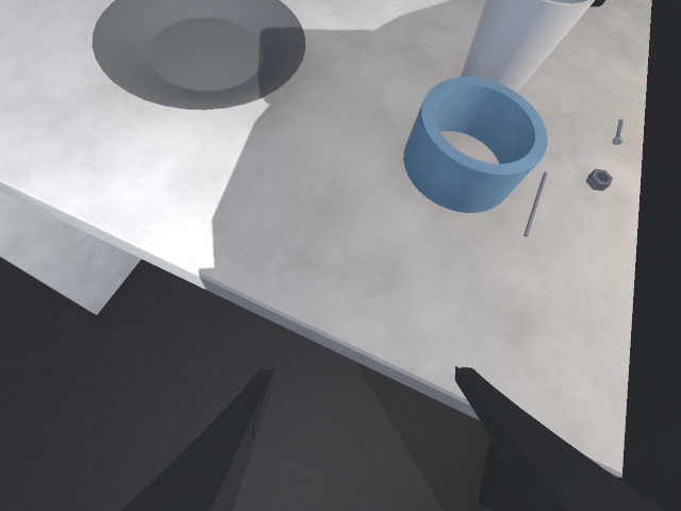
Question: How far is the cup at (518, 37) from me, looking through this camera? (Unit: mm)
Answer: around 283 millimeters

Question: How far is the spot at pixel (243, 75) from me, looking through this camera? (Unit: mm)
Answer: around 321 millimeters

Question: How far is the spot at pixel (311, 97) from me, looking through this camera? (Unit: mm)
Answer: around 325 millimeters

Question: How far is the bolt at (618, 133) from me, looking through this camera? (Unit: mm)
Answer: around 345 millimeters

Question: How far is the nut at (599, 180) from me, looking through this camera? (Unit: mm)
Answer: around 312 millimeters

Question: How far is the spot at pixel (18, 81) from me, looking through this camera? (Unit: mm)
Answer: around 294 millimeters

